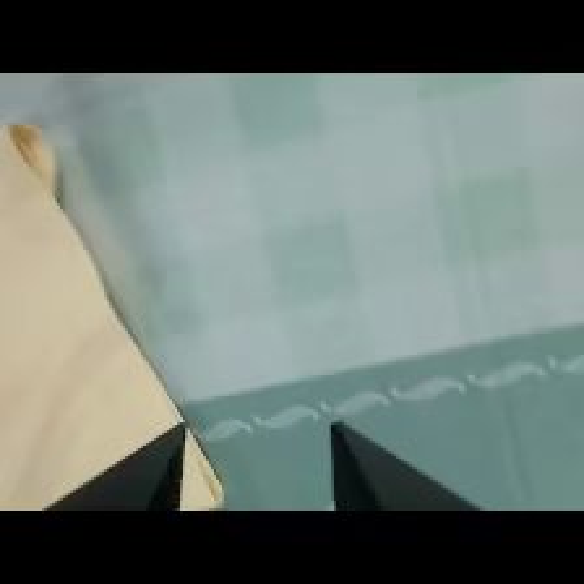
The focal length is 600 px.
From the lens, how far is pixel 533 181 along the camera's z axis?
288 mm

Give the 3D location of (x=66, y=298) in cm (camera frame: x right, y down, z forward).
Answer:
(-10.5, -1.5, 33.5)

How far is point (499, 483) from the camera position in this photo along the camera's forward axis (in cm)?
31.9

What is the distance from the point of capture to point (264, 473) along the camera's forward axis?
34.8 cm

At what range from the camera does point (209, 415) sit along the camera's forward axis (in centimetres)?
34.4

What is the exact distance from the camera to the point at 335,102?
0.29 metres

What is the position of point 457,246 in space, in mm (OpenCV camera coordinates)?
(102, -39, 298)

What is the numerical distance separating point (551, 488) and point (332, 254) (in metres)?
0.17

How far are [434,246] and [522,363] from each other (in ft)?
0.25

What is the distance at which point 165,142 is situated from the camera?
12.41 inches

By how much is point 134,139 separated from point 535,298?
0.728 ft

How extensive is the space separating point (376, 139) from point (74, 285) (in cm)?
18.0

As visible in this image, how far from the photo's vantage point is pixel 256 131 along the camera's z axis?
1.000 ft

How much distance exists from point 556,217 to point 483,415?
0.11 meters

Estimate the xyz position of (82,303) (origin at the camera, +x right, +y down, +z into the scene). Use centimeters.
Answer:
(-9.6, -1.2, 33.6)

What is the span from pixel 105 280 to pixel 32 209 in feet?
0.18

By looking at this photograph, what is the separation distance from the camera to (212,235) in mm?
321

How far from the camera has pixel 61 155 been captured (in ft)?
1.08
